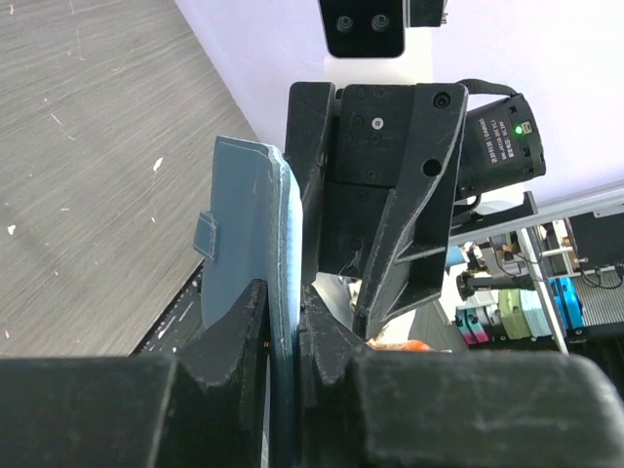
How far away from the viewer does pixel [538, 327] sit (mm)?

4540

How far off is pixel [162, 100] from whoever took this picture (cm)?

64.9

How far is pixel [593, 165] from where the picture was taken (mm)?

749

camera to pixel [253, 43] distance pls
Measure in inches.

30.4

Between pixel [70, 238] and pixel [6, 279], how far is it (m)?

0.083

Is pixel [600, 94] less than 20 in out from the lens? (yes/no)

No

